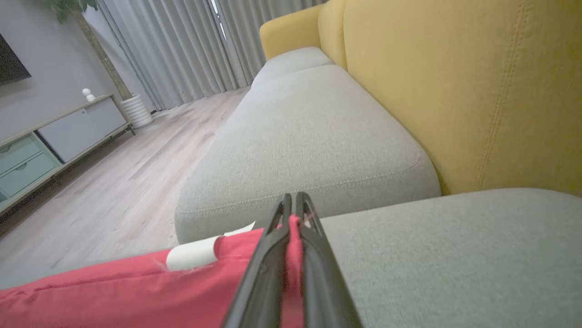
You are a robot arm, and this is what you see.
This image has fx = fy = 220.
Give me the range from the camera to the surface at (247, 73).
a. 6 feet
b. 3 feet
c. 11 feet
c.
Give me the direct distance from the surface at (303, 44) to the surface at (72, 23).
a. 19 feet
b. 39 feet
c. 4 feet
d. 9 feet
d.
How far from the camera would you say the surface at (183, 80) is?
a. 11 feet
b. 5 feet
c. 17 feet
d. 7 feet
a.
